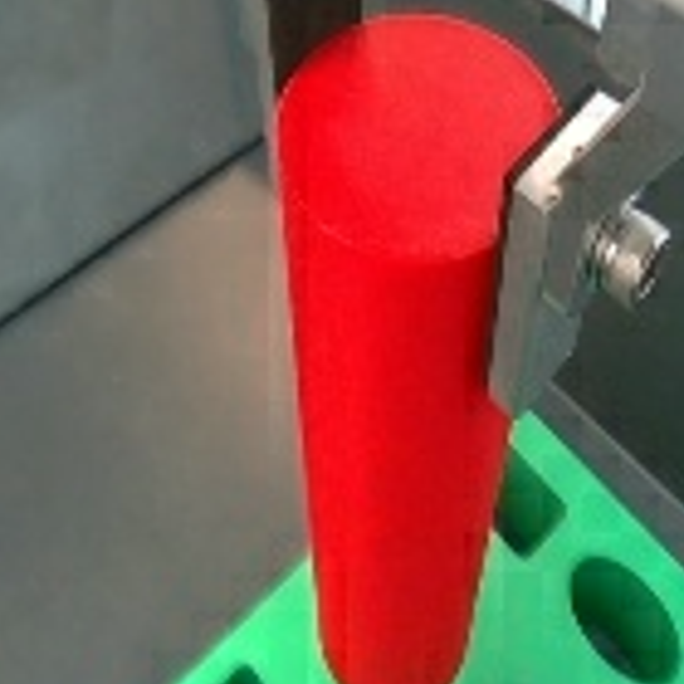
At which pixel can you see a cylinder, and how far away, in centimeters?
(398, 359), 13.6 centimeters
